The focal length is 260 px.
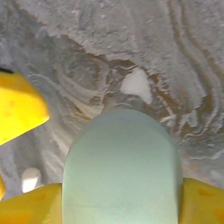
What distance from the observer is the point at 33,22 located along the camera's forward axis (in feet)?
0.642

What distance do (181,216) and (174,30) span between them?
90mm

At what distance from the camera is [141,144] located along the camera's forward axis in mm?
86

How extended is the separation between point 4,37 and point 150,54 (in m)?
0.140

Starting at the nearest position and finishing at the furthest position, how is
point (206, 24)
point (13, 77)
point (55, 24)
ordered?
point (206, 24) → point (13, 77) → point (55, 24)

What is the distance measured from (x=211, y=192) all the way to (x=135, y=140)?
0.028 meters

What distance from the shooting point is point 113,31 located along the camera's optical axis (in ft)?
0.508

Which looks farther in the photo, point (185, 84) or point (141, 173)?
point (185, 84)

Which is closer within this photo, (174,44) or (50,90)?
(174,44)

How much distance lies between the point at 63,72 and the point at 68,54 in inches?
0.53

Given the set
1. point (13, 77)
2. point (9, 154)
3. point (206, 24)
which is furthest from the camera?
point (9, 154)

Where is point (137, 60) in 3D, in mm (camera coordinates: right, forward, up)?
(15, 148, 30)

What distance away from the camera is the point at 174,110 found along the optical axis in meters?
0.140

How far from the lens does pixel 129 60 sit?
0.496ft

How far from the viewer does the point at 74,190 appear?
8.7cm

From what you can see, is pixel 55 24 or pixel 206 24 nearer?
pixel 206 24

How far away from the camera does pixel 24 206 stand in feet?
0.247

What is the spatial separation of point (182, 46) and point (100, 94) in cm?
6.1

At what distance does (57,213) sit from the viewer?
0.080 m

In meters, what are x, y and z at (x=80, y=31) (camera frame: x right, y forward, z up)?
(-0.020, 0.170, 0.053)

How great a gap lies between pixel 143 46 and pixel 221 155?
0.071 m

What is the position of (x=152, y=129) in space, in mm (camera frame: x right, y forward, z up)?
(13, 87, -6)

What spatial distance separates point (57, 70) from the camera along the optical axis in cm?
18.9
